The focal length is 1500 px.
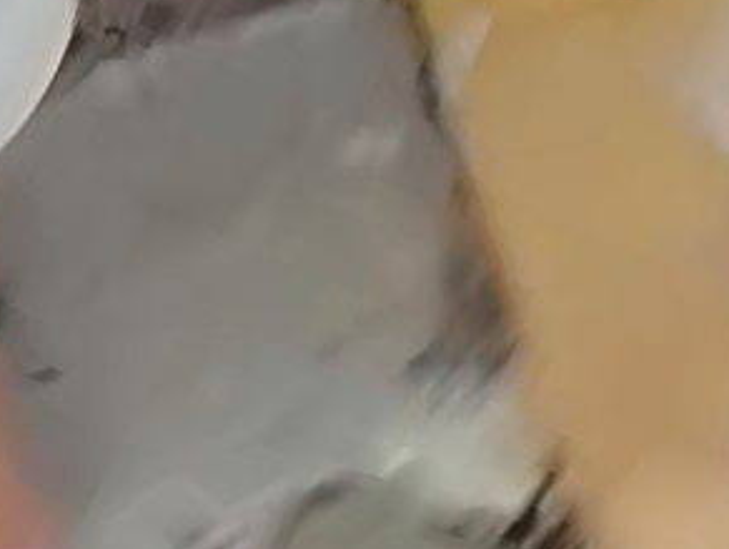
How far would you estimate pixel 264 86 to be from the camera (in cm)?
67.8

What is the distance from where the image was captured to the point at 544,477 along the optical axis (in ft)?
2.242

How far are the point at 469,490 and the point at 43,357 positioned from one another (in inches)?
7.78

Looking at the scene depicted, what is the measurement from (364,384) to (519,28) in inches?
7.21

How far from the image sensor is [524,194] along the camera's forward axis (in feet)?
2.339

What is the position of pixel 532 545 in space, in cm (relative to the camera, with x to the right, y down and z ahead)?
(7.4, 11.9, 65.9)

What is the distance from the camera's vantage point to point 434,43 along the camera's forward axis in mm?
689

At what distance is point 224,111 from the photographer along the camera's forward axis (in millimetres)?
675

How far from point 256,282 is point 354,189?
0.060 metres

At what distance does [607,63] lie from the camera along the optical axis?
705 millimetres

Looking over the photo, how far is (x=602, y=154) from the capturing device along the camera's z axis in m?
0.707

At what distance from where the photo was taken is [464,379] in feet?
2.219

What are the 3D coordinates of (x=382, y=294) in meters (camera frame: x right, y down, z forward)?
(0.008, 0.009, 0.668)

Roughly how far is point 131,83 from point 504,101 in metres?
0.174

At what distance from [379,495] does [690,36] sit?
0.256m

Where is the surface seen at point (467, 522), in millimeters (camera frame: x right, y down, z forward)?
(44, 107, 648)

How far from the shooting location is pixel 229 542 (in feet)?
2.117

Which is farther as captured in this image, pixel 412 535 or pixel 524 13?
pixel 524 13

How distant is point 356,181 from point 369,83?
48mm
